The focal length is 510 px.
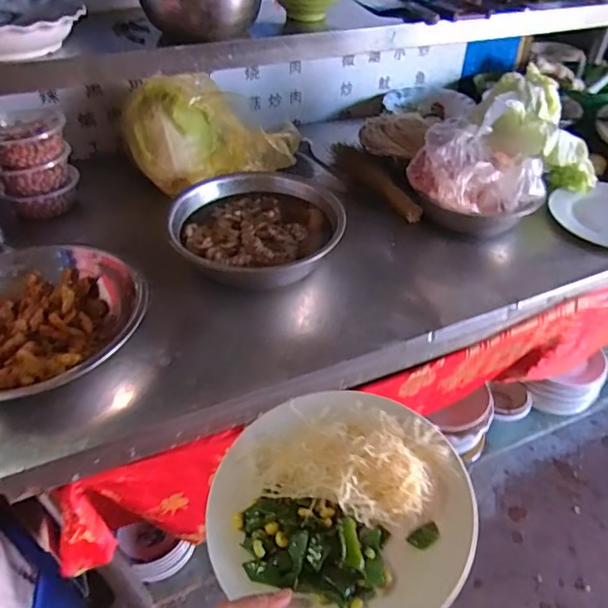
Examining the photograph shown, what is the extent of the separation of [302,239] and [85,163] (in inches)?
26.45

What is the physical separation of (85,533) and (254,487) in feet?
1.191

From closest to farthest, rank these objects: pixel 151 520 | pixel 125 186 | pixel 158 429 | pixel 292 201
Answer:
pixel 158 429 → pixel 151 520 → pixel 292 201 → pixel 125 186

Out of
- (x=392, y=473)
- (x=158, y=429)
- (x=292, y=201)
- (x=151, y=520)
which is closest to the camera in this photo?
(x=392, y=473)

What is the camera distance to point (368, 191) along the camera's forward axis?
111.1 cm

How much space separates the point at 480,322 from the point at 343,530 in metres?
0.496

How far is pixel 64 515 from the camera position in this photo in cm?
71.8

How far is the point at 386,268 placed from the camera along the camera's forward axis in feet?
3.199

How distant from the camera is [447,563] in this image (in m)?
0.433

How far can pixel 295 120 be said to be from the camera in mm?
1415

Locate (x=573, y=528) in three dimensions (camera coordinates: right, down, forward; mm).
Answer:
(764, 636, 1405)

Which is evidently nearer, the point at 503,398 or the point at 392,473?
the point at 392,473

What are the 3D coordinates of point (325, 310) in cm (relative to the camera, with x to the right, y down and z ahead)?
(3.7, 1.0, 84.8)

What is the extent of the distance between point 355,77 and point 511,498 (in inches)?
50.95

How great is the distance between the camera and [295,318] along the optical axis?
0.832 metres

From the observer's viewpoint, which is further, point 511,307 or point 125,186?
point 125,186

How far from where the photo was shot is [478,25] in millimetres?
1481

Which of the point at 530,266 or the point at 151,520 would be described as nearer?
the point at 151,520

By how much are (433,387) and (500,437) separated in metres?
0.671

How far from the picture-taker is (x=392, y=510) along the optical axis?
45.6 centimetres

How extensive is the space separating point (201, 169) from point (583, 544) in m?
1.395

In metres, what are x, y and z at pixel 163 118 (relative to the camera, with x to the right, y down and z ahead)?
(-0.286, -0.378, 1.044)

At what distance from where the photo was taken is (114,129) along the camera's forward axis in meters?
1.249
